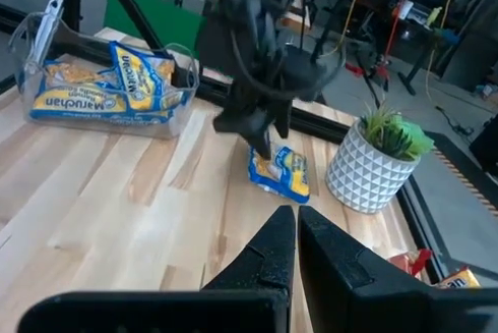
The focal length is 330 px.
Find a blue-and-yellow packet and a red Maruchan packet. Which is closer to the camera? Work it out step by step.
Blue-and-yellow packet: pixel (277, 174), depth ~ 54.7 cm
Red Maruchan packet: pixel (409, 261), depth ~ 34.3 cm
Compare the depths: 34.3 < 54.7
Answer: red Maruchan packet
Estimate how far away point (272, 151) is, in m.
0.592
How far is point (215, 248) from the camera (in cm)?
43.1
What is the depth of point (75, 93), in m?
0.476
